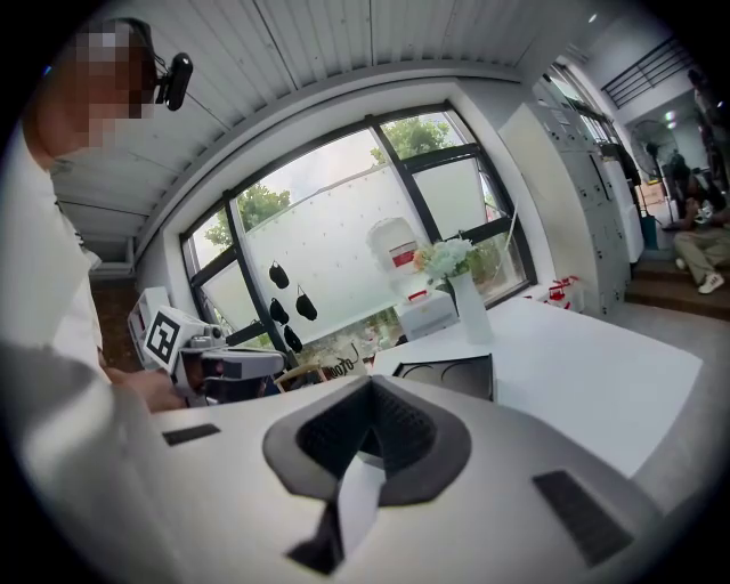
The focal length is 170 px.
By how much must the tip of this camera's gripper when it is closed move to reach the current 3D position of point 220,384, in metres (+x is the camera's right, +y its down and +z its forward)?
(-0.201, 0.080, 0.069)

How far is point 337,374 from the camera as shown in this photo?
51.27 inches

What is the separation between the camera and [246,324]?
1699 millimetres

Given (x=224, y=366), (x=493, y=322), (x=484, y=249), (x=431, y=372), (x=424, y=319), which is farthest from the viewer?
(x=484, y=249)

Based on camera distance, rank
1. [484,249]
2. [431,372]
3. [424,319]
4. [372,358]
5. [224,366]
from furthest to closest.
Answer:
1. [484,249]
2. [372,358]
3. [424,319]
4. [431,372]
5. [224,366]

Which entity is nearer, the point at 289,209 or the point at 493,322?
the point at 493,322

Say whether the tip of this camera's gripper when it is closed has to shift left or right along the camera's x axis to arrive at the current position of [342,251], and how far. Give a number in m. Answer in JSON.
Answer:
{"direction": "left", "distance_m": 0.238}

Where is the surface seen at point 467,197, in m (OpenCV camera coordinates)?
(1.006, -0.953, 1.520)

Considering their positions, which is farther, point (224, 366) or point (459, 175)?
point (459, 175)

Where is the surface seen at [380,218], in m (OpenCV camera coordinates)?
(0.092, -0.635, 1.461)

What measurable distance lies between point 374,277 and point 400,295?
0.570 m

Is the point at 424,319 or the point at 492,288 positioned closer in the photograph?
the point at 424,319

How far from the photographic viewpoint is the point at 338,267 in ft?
4.998

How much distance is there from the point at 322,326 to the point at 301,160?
5.572 ft

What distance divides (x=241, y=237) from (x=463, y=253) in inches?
76.20

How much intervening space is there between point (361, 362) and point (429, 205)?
155.7 centimetres

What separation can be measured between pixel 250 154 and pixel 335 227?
1.134 metres

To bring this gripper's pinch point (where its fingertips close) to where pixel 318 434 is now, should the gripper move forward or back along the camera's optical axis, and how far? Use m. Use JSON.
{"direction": "back", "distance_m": 0.047}

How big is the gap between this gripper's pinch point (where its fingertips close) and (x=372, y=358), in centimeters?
144.2

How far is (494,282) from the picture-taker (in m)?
1.662

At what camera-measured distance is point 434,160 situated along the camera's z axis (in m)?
1.354

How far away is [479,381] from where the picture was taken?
277 mm

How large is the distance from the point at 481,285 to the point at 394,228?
4.487ft

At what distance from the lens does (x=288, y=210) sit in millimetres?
1494

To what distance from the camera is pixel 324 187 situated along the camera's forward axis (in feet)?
4.788

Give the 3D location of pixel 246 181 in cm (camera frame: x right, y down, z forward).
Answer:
(-133.6, -117.0, 144.7)

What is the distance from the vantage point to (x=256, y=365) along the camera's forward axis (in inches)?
7.15
